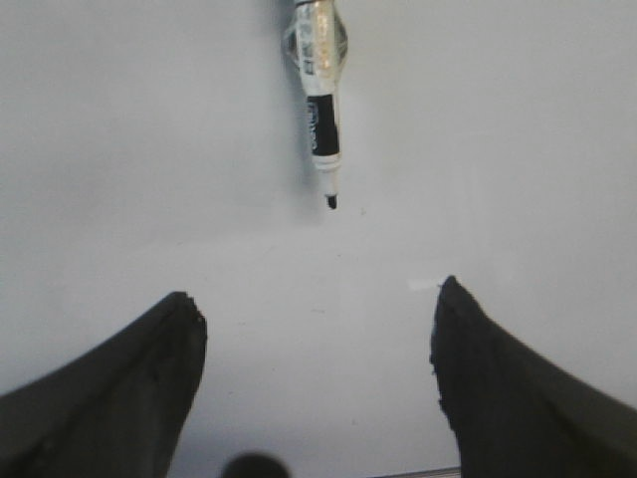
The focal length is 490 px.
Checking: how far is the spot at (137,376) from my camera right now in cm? 8.4 centimeters
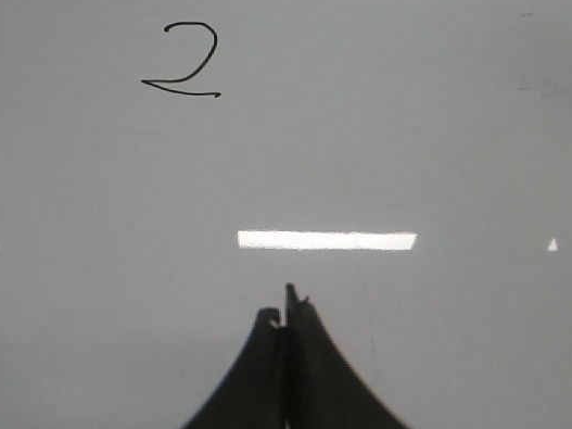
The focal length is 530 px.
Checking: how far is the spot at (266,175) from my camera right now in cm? 38.4 centimeters
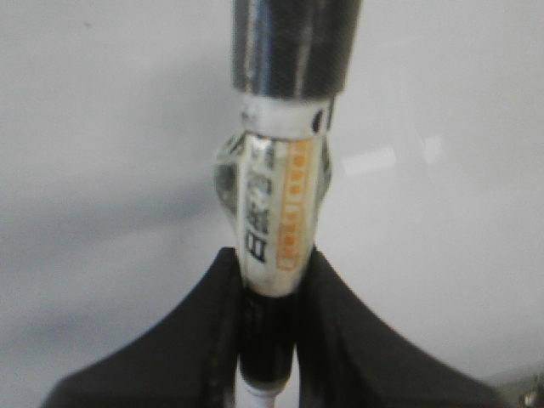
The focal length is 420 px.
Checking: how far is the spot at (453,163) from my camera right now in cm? 19.2 centimeters
